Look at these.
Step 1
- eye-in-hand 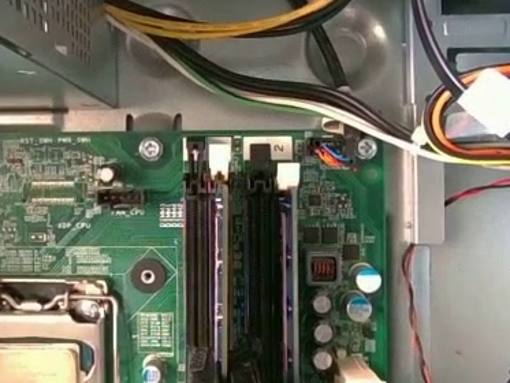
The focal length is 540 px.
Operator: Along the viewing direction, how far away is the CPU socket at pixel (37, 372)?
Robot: 0.178 m
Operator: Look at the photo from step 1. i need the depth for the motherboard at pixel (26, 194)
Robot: 0.181 m
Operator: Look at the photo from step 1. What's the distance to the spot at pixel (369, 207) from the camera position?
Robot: 0.189 m
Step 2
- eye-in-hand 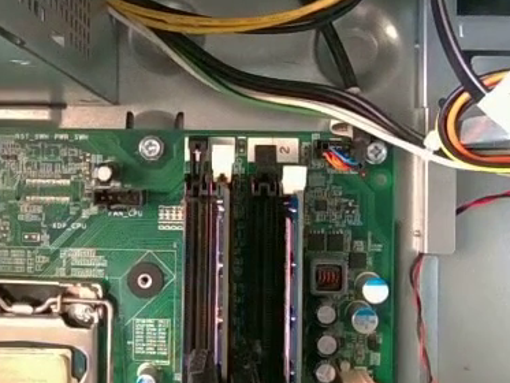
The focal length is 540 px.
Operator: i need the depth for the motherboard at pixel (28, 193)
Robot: 0.174 m
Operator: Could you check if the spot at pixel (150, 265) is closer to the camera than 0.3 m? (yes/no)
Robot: yes
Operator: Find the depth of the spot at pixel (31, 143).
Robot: 0.174 m
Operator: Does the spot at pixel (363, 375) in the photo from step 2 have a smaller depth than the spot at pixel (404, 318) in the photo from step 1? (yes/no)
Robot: yes
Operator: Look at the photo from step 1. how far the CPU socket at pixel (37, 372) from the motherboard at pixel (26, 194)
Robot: 0.060 m
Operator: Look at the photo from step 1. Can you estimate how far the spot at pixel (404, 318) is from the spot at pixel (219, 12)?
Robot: 0.125 m
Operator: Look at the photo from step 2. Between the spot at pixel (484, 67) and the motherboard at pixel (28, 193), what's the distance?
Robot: 0.157 m
